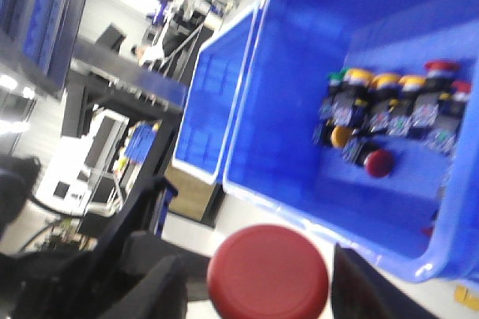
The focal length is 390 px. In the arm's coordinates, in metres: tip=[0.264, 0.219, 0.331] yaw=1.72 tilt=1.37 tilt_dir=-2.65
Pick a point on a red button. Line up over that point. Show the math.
Red button: at (267, 277)
Where the gripper would land: (258, 280)
Offset right in the picture ≈ 0.007 m
Offset up in the picture ≈ -0.004 m
Picture right, in the arm's axes = (cos(yaw), sin(yaw)) = (cos(1.72), sin(1.72)) = (-0.149, 0.989)
Picture up, in the arm's axes = (-sin(yaw), cos(yaw)) = (-0.989, -0.149)
Move = offset right * picture right + offset up * picture up = 0.007 * (-0.149, 0.989) + (-0.004) * (-0.989, -0.149) = (0.003, 0.008) m
Goal = tip + move = (0.264, 0.219) + (0.003, 0.008) = (0.267, 0.227) m
Length of the move = sqrt(0.003^2 + 0.008^2) = 0.009 m
Already lined up (within 0.02 m)? 0.009 < 0.02, so yes
